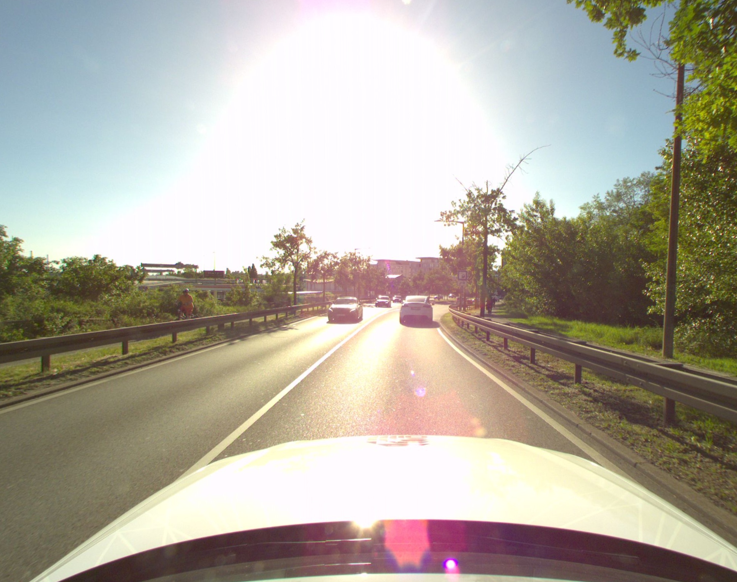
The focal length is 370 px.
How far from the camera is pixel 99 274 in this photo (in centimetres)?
1592

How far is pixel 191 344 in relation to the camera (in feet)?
36.0

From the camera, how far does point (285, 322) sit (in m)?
20.0

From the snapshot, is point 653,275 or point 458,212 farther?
point 458,212

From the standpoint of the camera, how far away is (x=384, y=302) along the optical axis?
50268 mm

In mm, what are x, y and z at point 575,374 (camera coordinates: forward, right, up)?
(5947, 3449, -1373)

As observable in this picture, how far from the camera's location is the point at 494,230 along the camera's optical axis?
1553cm

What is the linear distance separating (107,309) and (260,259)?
12416 millimetres

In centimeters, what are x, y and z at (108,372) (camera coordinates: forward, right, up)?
(759, -504, -157)

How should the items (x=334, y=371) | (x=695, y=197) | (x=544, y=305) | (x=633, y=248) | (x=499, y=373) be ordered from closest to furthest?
(x=499, y=373) < (x=334, y=371) < (x=695, y=197) < (x=633, y=248) < (x=544, y=305)

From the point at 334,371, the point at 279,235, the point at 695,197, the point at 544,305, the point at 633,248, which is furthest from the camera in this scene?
the point at 279,235

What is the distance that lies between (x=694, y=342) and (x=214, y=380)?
1194 centimetres

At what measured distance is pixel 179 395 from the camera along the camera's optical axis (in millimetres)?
5988

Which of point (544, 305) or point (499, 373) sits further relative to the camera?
point (544, 305)

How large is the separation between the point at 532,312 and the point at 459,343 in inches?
542

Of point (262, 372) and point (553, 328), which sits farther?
point (553, 328)

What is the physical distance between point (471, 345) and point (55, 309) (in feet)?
42.6

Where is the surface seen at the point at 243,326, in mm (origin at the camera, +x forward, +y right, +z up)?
(17163, -5599, -1585)

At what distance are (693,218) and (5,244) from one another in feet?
67.3

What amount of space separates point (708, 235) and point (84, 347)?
14211mm

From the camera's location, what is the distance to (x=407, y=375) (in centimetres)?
722

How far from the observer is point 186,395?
235 inches

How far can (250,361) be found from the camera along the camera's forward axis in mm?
8893
